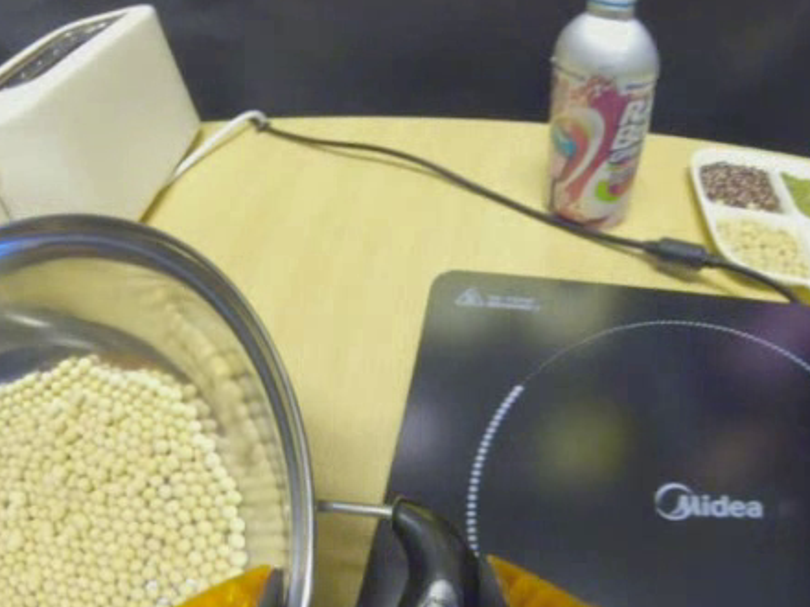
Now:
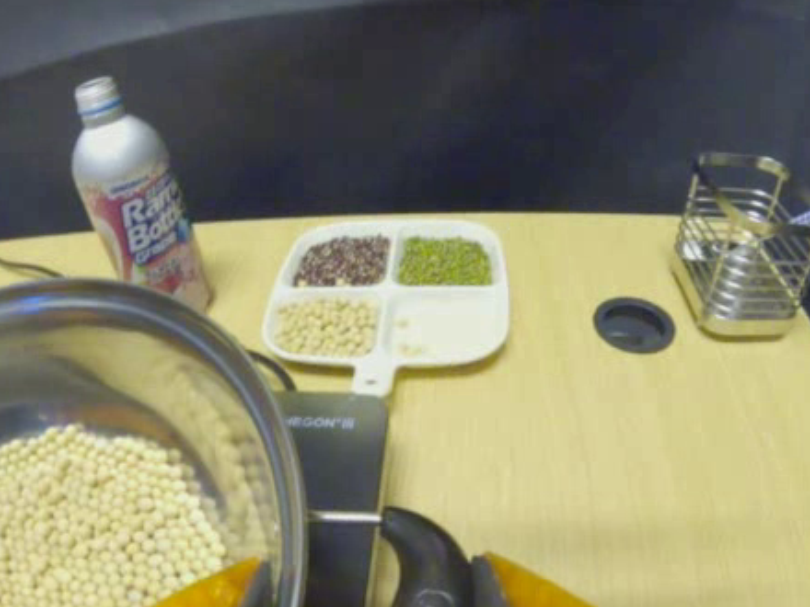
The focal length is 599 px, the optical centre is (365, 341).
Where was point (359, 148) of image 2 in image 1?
[688, 76]
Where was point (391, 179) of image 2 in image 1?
[709, 110]
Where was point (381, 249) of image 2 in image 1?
[765, 180]
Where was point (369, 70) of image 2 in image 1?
[712, 10]
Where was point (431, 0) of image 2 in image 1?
out of view
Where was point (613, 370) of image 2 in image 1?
out of view
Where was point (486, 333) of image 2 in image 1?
out of view
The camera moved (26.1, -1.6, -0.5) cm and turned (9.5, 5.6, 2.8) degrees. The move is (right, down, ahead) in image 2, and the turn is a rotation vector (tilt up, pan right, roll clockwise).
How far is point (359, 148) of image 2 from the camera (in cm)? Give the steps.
In image 1: (688, 76)
Lens distortion: too large to triangulate
Estimated depth ~ 54.6 cm
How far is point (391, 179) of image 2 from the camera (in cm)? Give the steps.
In image 1: (709, 110)
Lens distortion: too large to triangulate
Estimated depth ~ 56.9 cm
